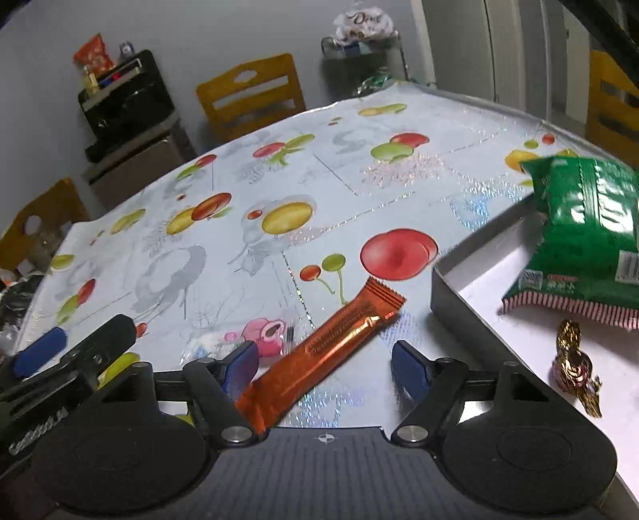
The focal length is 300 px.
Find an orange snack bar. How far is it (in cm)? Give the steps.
Pixel: (328, 344)
Endpoints: (306, 338), (334, 370)
Size in pixels = sqrt((334 - 306)**2 + (370 - 338)**2) = 43 px
True size ~ 2.5 cm
Distance = focal length * true size / size in pixels = 300 * 2.5 / 43 = 17.4 cm
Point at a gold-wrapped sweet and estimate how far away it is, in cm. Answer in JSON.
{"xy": [575, 360], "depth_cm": 11.0}
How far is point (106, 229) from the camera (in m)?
0.454
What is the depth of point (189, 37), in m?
0.901
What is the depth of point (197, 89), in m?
0.979
